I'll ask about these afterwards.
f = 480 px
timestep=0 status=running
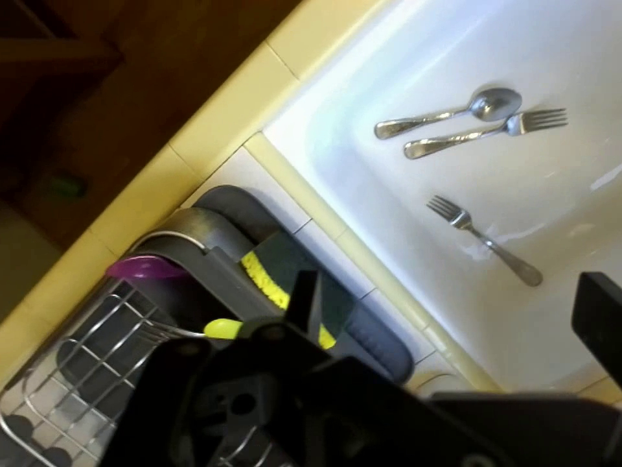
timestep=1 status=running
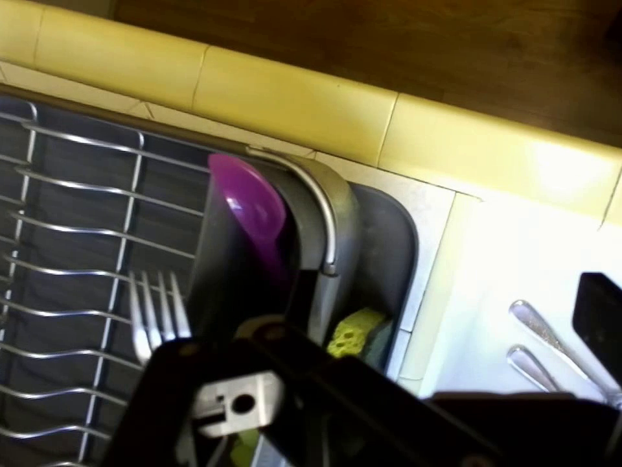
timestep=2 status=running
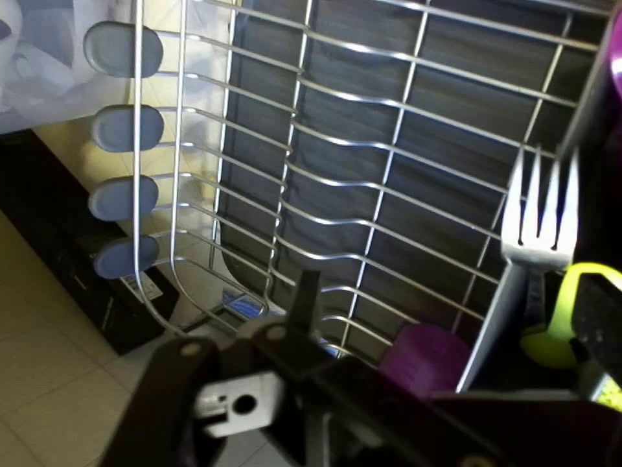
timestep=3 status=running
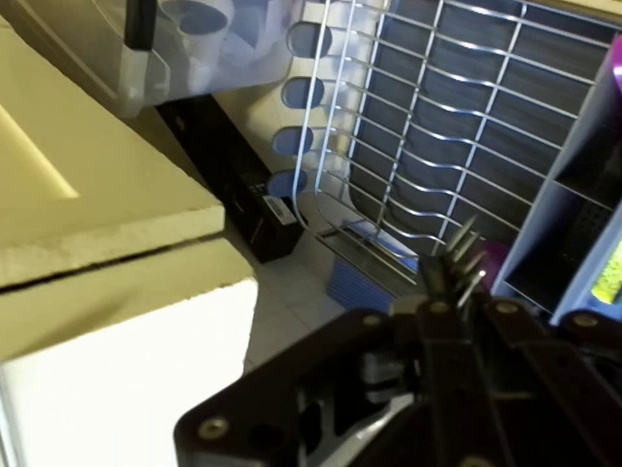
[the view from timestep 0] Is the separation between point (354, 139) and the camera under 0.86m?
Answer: Yes.
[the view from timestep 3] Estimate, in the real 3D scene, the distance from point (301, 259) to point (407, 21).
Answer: Approx. 0.434m.
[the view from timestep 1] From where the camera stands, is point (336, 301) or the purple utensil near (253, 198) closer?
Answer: The purple utensil near (253, 198).
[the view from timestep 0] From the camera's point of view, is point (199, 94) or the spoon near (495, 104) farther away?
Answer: Point (199, 94).
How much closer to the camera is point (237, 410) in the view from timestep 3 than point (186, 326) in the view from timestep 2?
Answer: 0.341m.
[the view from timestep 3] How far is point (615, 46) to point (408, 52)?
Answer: Approx. 0.264m.
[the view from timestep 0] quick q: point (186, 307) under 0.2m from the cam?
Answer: No.
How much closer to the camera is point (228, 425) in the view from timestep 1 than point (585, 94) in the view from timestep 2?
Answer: 0.048m.
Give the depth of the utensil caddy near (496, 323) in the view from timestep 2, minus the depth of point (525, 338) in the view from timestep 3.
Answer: 0.121m.
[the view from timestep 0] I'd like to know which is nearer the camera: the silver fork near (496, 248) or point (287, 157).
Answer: Point (287, 157).
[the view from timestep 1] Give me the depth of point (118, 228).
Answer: Approx. 0.363m.
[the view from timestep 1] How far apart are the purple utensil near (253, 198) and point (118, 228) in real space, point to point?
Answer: Approx. 0.191m.
